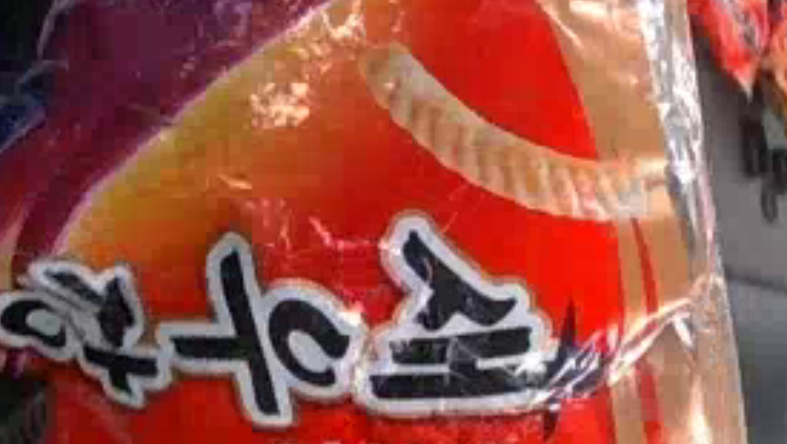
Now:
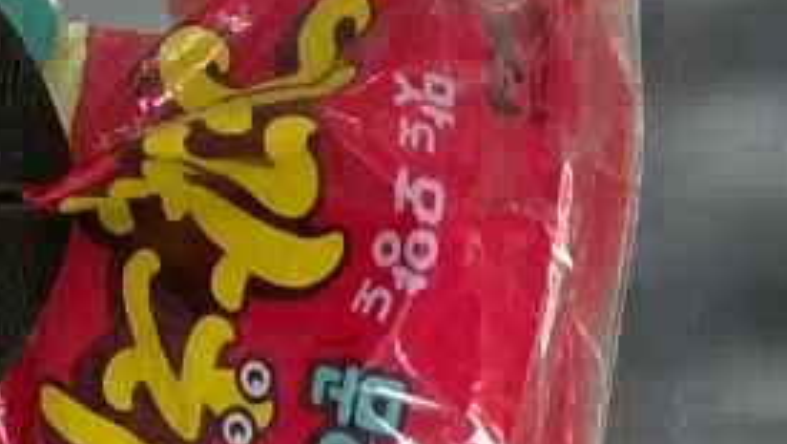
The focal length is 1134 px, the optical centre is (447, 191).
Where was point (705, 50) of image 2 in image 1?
out of view
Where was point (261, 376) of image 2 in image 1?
out of view
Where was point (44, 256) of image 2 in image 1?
moved
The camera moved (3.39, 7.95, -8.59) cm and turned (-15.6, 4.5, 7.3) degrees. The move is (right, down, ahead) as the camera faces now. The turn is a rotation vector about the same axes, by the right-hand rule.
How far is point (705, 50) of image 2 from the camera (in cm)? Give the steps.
Same point in image 1: out of view, so can't triangulate
Estimated depth ~ 403.5 cm
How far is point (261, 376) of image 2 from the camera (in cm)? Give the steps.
Same point in image 1: out of view, so can't triangulate
Estimated depth ~ 16.8 cm
